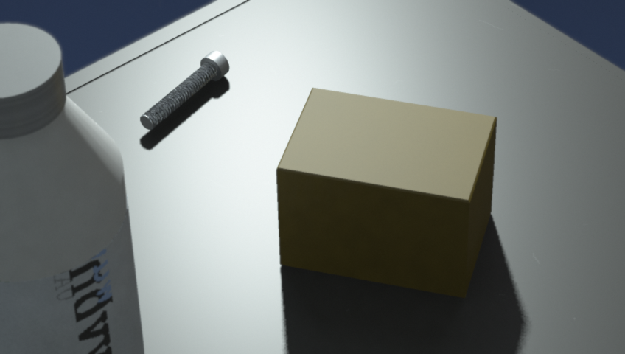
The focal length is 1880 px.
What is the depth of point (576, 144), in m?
0.625
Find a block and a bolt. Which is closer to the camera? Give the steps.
Block: pixel (386, 191), depth ≈ 55.1 cm
Bolt: pixel (186, 88), depth ≈ 64.0 cm
Comparison: 55.1 < 64.0
Answer: block
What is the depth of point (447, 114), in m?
0.574
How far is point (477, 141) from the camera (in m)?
0.565
